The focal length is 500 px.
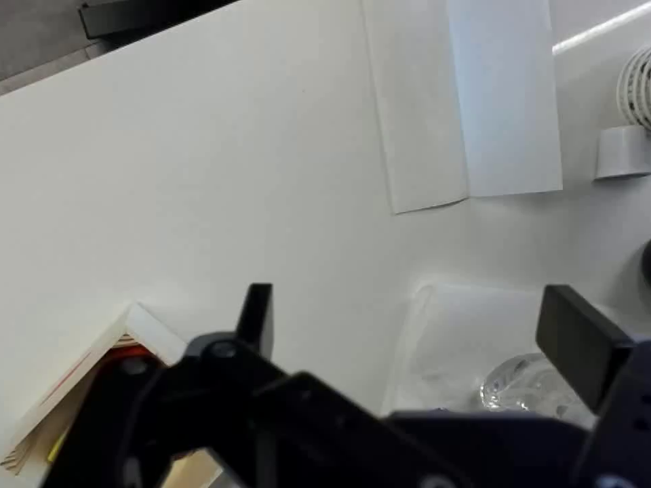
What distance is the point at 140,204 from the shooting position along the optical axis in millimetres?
394

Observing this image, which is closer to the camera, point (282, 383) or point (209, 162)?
point (282, 383)

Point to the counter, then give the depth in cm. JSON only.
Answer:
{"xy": [145, 183], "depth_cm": 39.2}

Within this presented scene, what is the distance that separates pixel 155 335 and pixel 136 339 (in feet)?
0.047

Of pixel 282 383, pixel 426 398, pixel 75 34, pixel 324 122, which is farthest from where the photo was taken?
pixel 75 34

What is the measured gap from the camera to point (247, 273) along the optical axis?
42.4 cm

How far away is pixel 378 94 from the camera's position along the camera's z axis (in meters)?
0.430

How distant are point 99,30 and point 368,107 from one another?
846 mm

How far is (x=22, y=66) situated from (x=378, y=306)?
1.039m

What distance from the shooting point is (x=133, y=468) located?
83 millimetres

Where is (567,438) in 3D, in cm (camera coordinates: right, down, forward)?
(4.3, 3.5, 9.1)

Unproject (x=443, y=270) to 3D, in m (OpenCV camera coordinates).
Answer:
(0.111, 0.025, 0.471)

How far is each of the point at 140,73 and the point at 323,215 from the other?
0.185 meters

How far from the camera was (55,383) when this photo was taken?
15.58 inches

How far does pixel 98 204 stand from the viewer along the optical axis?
1.265 ft

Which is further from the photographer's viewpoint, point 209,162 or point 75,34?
point 75,34

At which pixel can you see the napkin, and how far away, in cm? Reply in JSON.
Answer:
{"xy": [464, 102], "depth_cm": 45.0}

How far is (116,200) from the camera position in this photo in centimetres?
38.9

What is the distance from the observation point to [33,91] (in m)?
0.363
